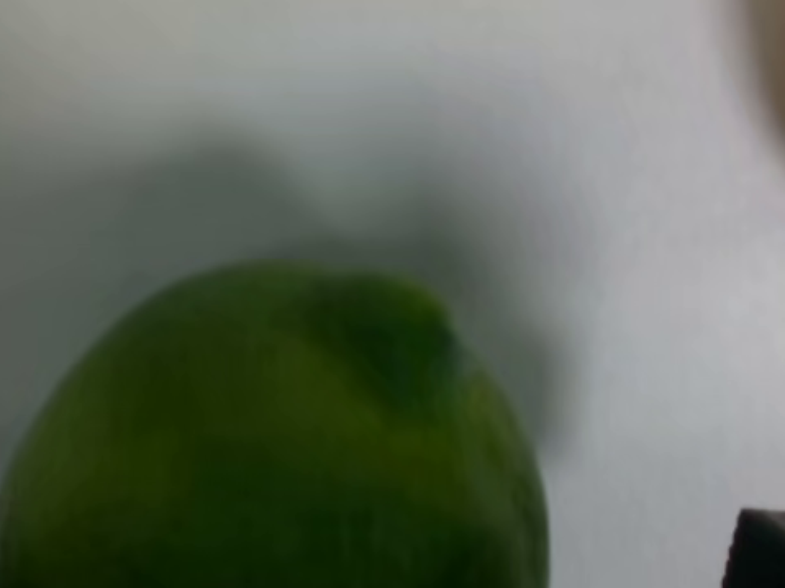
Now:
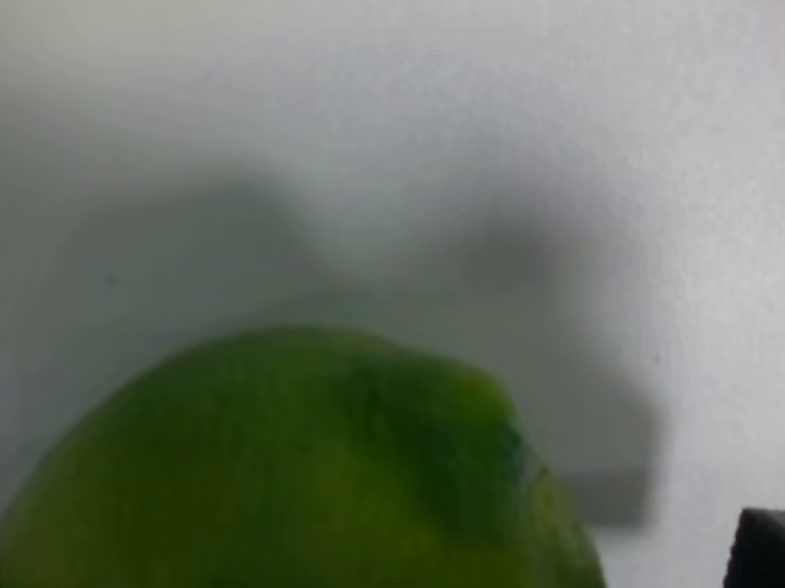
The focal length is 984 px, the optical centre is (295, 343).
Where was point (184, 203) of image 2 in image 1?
[177, 163]
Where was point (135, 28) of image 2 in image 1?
[128, 10]
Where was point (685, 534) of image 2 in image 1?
[638, 448]
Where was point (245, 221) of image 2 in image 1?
[231, 177]
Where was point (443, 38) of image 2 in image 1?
[396, 7]
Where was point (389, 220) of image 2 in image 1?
[358, 171]
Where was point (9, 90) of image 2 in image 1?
[22, 69]
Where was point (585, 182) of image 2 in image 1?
[529, 131]
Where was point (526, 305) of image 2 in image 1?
[483, 243]
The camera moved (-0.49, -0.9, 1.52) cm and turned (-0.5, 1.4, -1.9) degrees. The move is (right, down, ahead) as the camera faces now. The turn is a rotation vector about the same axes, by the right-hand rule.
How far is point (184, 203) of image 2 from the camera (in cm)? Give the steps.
In image 1: (177, 163)
Lens distortion: small
Without the rotation = (177, 163) rotated by (0.5, -1.4, 1.9) degrees = (159, 149)
Parallax in y = 149 - 203 = -54 px
Pixels from centre = 149 - 343 = -194 px
Depth = (focal length × move down - pixels from centre × move ahead) / parallax = (984 × (-0.9) - (-194) × 1.52) / (-54) = (-885.6 - (-294.88)) / (-54) = -590.72 / (-54) = 10.9 cm
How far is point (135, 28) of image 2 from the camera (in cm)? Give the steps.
In image 1: (128, 10)
Lens distortion: small
Without the rotation = (128, 10) rotated by (0.5, -1.4, 1.9) degrees = (114, -7)
Parallax in y = -7 - 28 = -35 px
Pixels from centre = -7 - 343 = -350 px
Depth = (focal length × move down - pixels from centre × move ahead) / parallax = (984 × (-0.9) - (-350) × 1.52) / (-35) = (-885.6 - (-532)) / (-35) = -353.6 / (-35) = 10.1 cm
